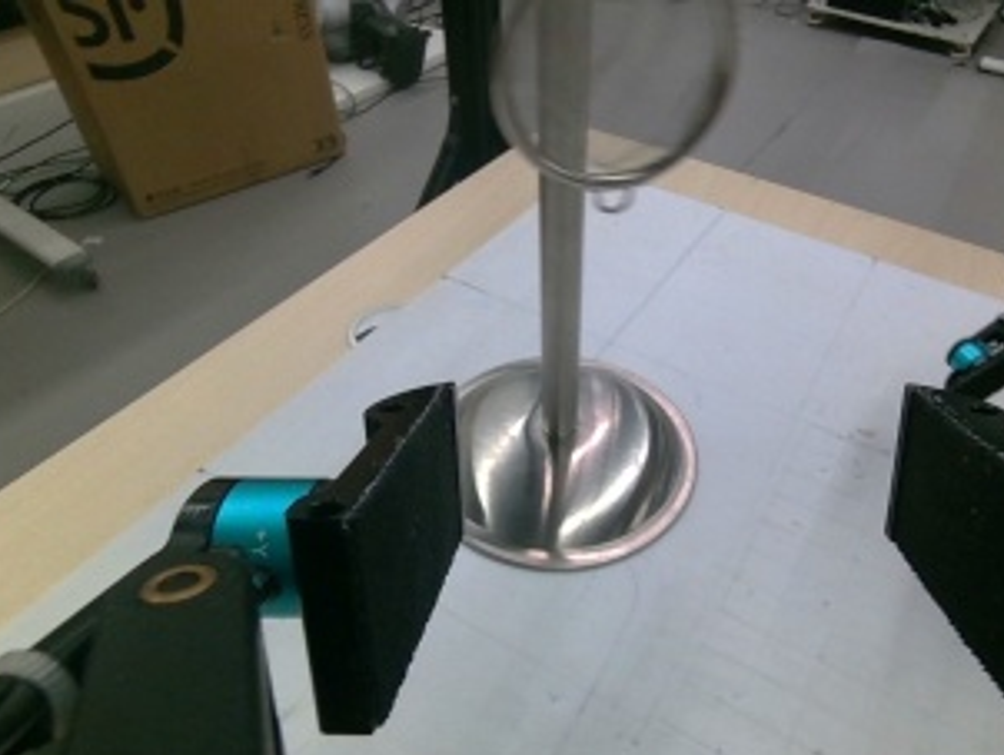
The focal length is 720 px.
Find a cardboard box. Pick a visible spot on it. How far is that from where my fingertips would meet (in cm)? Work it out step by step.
Where the fingertips would meet: pixel (670, 447), depth ~ 11.4 cm
Cardboard box: pixel (191, 74), depth ~ 152.5 cm
Ahead = object depth - fingertip depth = 152.5 - 11.4 = 141.1 cm
Right of the fingertips ~ -90.0 cm
Down from the fingertips ~ -69.9 cm
Total distance = sqrt(ahead**2 + right**2 + down**2) = sqrt(141.1**2 + (-90.0)**2 + (-69.9)**2) = 181.4 cm
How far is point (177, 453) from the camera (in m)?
0.39
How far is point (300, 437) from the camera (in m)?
0.39
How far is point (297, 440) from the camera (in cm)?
38.6
